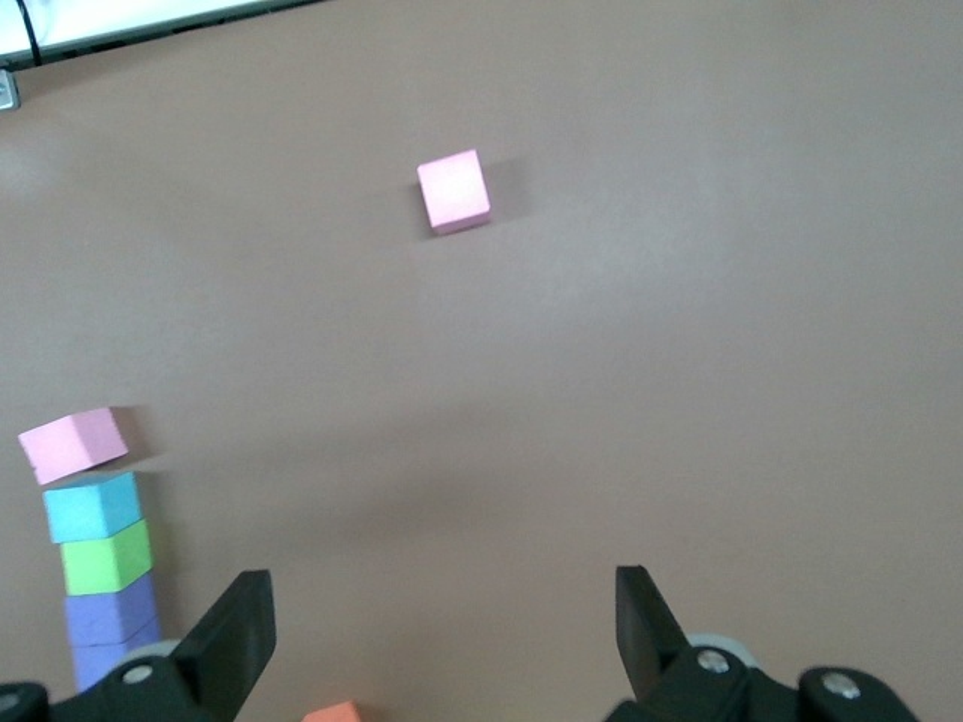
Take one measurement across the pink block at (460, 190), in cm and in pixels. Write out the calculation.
Actual size ≈ 6.1 cm
Opposite edges: (424, 200), (484, 185)
Size in the image = √((484 − 424)² + (200 − 185)²) = 62 px
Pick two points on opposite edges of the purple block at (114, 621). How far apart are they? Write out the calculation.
Actual size ≈ 5.8 cm
Opposite edges: (106, 593), (120, 642)
Size in the image = √((120 − 106)² + (642 − 593)²) = 51 px
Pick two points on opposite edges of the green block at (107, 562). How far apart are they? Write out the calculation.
Actual size ≈ 6.0 cm
Opposite edges: (100, 538), (116, 590)
Size in the image = √((116 − 100)² + (590 − 538)²) = 54 px
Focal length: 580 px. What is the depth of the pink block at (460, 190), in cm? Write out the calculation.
Distance = focal length × actual size / size in the image = 580 × 6.1 / 62 = 57.1 cm
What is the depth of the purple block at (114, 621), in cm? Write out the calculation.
Distance = focal length × actual size / size in the image = 580 × 5.8 / 51 = 66.0 cm
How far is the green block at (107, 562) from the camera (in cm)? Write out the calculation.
Distance = focal length × actual size / size in the image = 580 × 6.0 / 54 = 64.4 cm
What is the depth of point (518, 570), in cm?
66.6
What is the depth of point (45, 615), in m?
0.70
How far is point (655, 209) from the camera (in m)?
0.62
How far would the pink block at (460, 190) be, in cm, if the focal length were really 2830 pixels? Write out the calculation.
Distance = focal length × actual size / size in the image = 2830 × 6.1 / 62 = 278.4 cm
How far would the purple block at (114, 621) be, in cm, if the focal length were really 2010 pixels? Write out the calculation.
Distance = focal length × actual size / size in the image = 2010 × 5.8 / 51 = 228.6 cm
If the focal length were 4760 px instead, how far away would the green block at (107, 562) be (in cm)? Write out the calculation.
Distance = focal length × actual size / size in the image = 4760 × 6.0 / 54 = 528.9 cm
